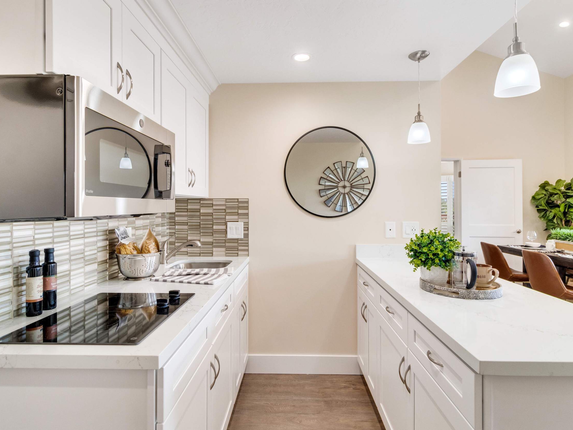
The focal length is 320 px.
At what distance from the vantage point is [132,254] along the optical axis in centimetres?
167

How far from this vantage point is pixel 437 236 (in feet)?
5.17

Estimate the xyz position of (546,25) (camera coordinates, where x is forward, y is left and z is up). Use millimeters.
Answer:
(3847, -3146, 2289)

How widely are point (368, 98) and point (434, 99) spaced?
0.52 metres

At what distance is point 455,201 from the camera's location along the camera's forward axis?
486 centimetres

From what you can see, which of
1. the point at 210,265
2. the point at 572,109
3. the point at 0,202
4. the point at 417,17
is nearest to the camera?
the point at 0,202

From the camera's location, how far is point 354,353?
8.48 ft

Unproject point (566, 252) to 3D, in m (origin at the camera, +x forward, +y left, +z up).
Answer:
(3.58, -3.15, -0.42)

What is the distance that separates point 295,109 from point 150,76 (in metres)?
1.28

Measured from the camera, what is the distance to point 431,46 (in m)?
2.01

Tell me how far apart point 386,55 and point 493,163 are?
3483mm

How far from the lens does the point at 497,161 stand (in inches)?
183

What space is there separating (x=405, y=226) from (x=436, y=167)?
534 mm

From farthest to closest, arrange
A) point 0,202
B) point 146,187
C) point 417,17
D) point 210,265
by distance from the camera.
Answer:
point 210,265
point 417,17
point 146,187
point 0,202

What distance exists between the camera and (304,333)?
2.60m

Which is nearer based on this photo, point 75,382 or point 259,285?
point 75,382

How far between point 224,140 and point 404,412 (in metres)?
2.16

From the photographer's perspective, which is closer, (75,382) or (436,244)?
(75,382)

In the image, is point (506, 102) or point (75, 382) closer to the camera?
point (75, 382)

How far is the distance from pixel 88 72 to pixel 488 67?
217 inches

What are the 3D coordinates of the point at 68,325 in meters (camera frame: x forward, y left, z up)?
(1.07, 0.73, -0.37)

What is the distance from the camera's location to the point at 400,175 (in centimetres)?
258

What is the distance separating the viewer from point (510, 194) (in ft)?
15.2
